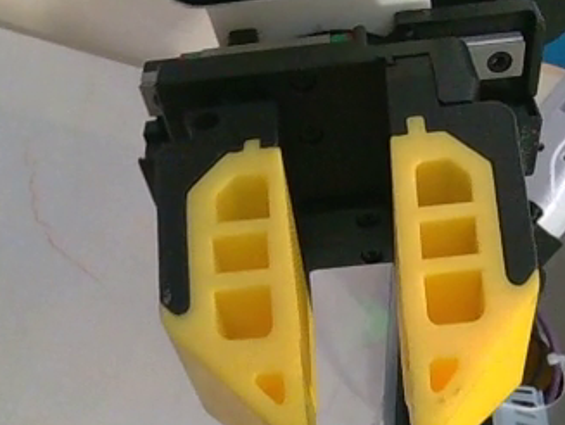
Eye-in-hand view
[request] How much distance separates the camera from the point at (132, 222)?
[reply] 564 mm
[request] Of the two, the point at (303, 120) and the point at (298, 420), which is closest to the camera?
[reply] The point at (298, 420)
[request] depth of the point at (230, 379)
[reply] 121 mm
[request] What depth does the camera see the point at (413, 52) at?
[reply] 152 mm
[request] How far is the point at (6, 284) from me, looking through this camera?
[reply] 487 mm
[request] Find the distance between the point at (218, 120) and the camera.
[reply] 154 mm
